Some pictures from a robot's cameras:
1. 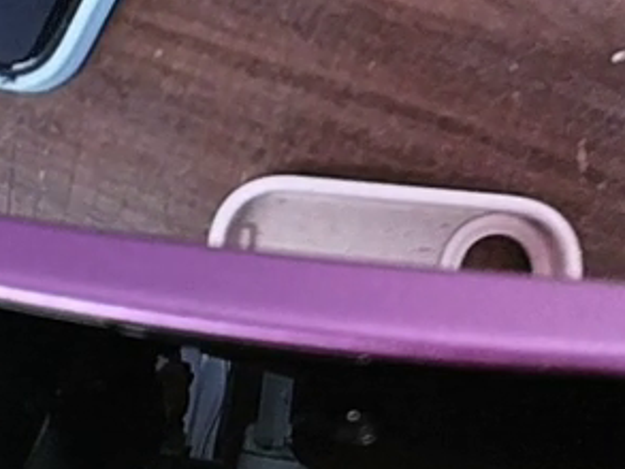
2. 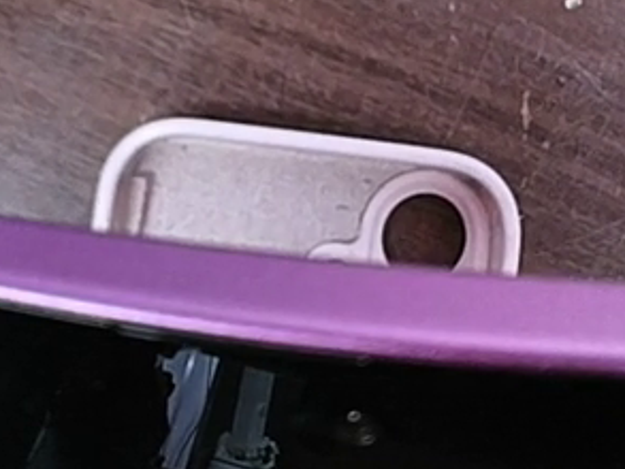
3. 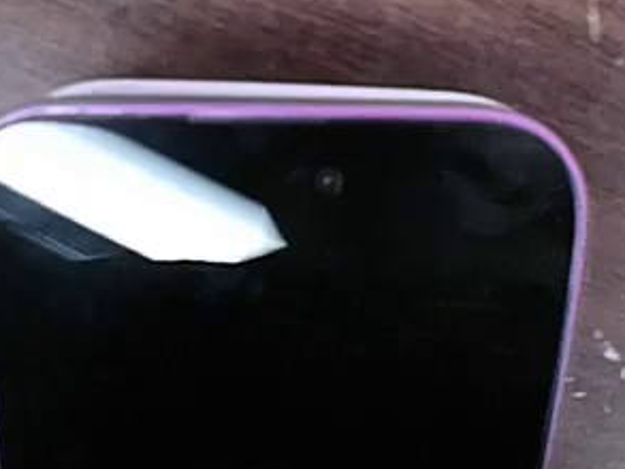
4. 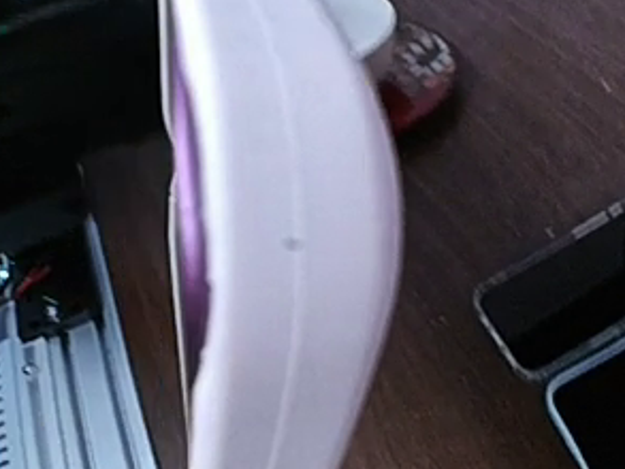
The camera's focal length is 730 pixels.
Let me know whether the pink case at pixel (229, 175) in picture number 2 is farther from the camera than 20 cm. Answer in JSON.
{"value": false}
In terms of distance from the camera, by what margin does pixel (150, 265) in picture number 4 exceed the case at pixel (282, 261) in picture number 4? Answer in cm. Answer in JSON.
{"value_cm": 48.8}
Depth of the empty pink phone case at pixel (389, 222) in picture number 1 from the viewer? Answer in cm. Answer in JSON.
{"value_cm": 15.0}
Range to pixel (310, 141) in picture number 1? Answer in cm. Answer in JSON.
{"value_cm": 15.3}
